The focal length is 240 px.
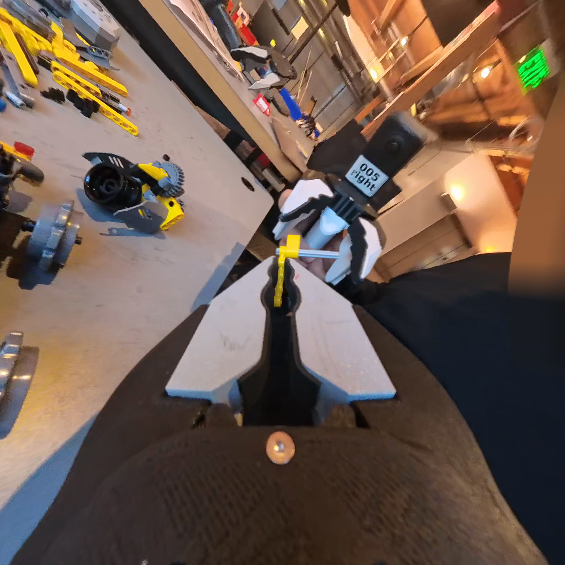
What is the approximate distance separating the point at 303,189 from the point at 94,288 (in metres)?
0.164

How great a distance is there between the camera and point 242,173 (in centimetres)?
47.8

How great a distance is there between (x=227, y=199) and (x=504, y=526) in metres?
0.378

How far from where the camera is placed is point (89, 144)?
8.20 inches

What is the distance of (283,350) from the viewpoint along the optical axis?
0.744 feet

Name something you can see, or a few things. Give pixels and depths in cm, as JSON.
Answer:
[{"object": "thin grey axle", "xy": [318, 254], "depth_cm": 15.1}, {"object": "grey table", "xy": [122, 290], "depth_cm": 15.9}]

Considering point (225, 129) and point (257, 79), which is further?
point (257, 79)

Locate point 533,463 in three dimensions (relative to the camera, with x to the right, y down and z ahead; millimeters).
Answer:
(154, 111, 145)

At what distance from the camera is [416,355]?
8.56 inches

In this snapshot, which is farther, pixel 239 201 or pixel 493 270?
pixel 239 201

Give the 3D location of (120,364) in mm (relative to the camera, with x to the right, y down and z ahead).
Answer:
(-92, 47, 134)

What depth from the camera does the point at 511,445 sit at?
0.154 meters

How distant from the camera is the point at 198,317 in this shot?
8.9 cm

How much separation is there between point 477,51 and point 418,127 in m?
4.929

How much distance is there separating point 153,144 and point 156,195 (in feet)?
0.480

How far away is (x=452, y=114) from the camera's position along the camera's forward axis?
4.706 m

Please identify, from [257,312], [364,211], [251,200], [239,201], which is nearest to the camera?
[257,312]

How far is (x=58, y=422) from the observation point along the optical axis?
104mm
